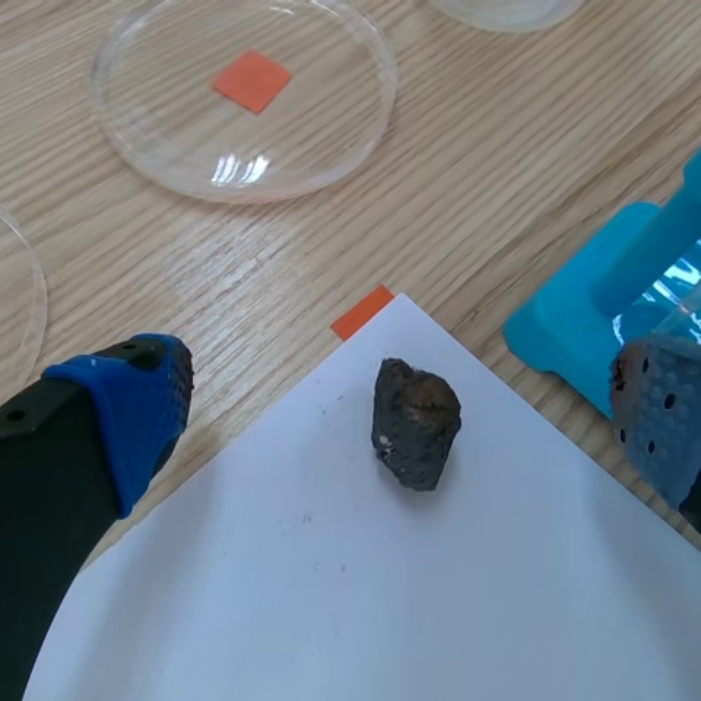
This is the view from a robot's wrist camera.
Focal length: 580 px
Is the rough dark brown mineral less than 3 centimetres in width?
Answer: Yes.
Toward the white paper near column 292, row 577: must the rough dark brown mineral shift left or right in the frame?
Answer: Left.
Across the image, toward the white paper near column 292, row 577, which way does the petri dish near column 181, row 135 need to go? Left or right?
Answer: Right.
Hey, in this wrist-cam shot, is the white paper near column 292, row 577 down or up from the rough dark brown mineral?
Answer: Down.
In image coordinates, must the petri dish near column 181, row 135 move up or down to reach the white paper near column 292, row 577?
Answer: Down.
